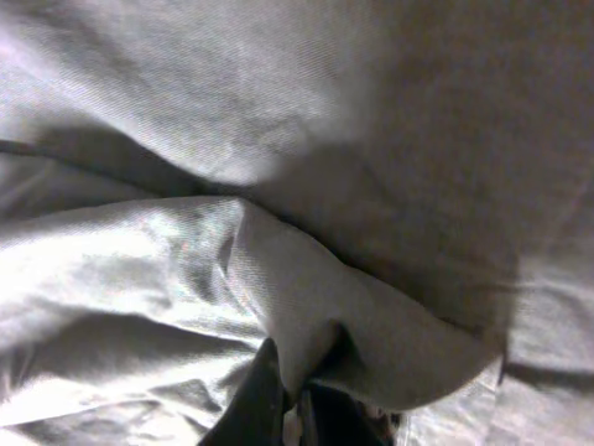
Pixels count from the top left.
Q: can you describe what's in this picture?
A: a close-up of wrinkled grey fabric, with a dark gripper at the bottom edge pinching or touching a raised fold of it.
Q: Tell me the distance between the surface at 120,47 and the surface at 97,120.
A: About 2.0 cm.
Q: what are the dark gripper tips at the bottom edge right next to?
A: they're right next to a bunched-up fold of cloth.
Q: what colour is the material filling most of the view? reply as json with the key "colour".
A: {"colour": "grey"}
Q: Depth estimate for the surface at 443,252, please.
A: About 9.1 cm.
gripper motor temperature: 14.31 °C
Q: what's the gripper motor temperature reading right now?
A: 14.31 °c
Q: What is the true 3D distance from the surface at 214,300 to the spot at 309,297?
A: About 2.9 cm.
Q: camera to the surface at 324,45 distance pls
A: About 7.7 cm.
